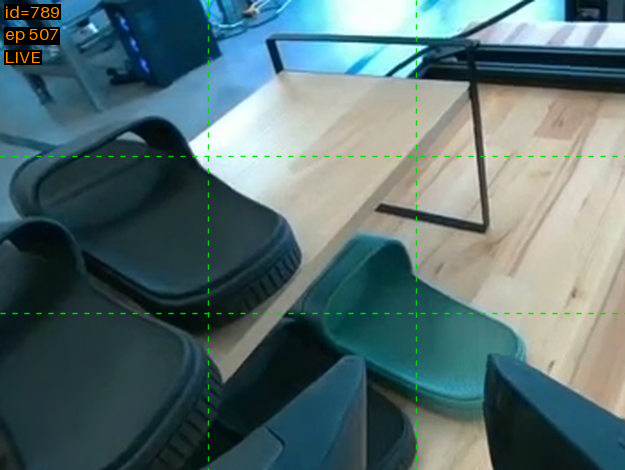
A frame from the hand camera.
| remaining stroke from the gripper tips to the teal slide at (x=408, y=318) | 31.5 centimeters |
